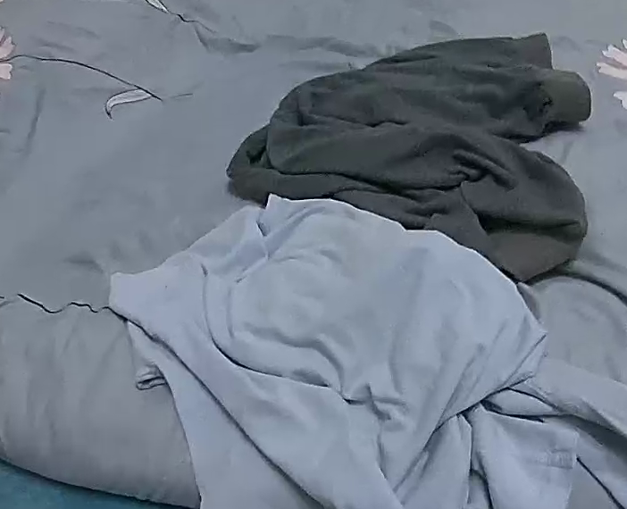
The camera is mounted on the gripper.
<question>distance camera the point at 541,448
[mm]</question>
<answer>approx. 263 millimetres</answer>
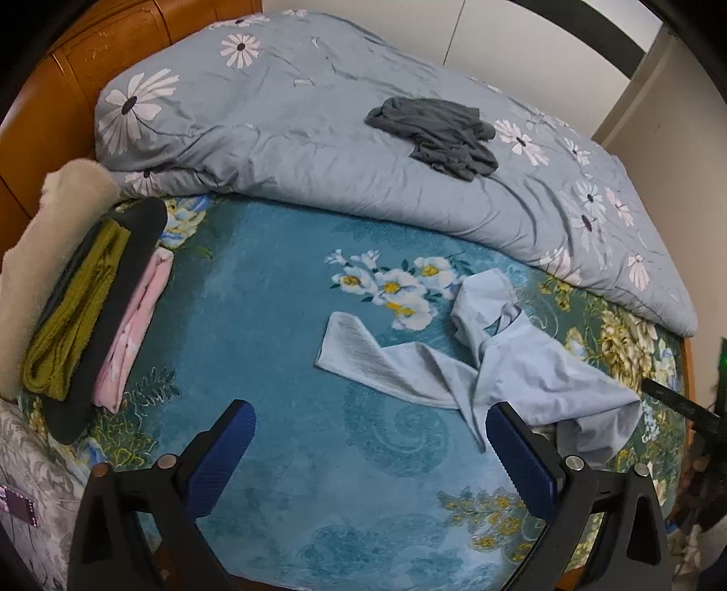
<question>distance camera the grey-blue flowered quilt located at 318,137
[mm]</question>
<answer>approx. 508 millimetres</answer>
